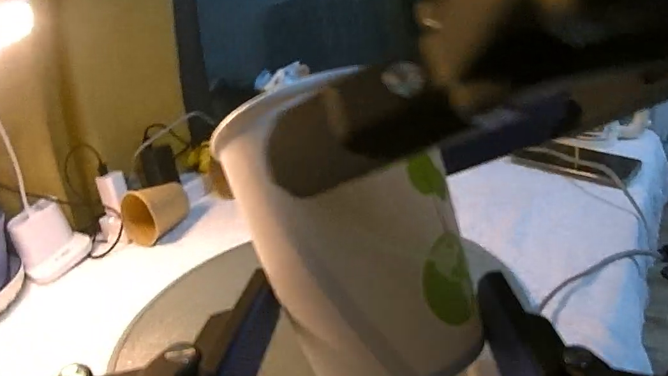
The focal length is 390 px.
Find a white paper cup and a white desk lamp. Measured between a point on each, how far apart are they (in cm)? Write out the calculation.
White paper cup: pixel (365, 262), depth ≈ 8.8 cm
White desk lamp: pixel (50, 247), depth ≈ 37.0 cm
Difference across the image ≈ 42.7 cm
Depth difference = 37.0 - 8.8 = 28.2 cm
Straight-line distance = √(difference across the image² + depth difference²) = √(42.7² + 28.2²) = 51.2 cm
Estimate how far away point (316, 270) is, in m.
0.089
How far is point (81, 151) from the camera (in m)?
0.434
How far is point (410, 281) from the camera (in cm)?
8.9
